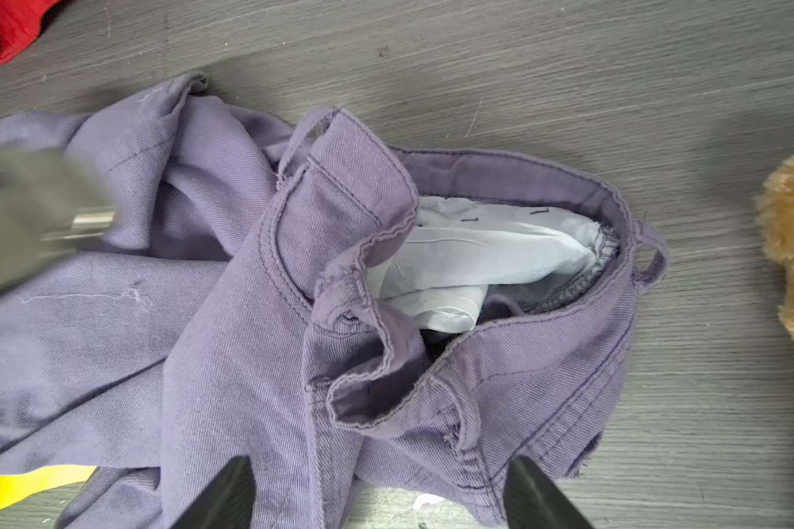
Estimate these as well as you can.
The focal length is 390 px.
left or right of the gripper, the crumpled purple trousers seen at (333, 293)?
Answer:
left
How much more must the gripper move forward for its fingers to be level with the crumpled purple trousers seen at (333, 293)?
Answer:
roughly 7.0 centimetres
